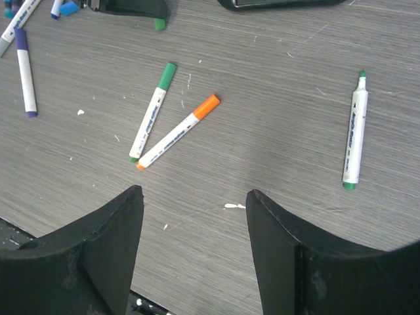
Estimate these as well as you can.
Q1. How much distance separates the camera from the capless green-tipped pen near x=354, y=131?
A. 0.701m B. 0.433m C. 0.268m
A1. C

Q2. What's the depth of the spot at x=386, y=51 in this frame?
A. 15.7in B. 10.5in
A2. B

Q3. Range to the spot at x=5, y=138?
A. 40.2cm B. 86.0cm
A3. A

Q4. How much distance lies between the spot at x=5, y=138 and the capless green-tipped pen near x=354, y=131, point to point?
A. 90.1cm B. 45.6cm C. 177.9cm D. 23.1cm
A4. B

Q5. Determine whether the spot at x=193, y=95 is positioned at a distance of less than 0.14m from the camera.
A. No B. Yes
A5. A

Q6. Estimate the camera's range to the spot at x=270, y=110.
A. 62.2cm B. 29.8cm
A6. B

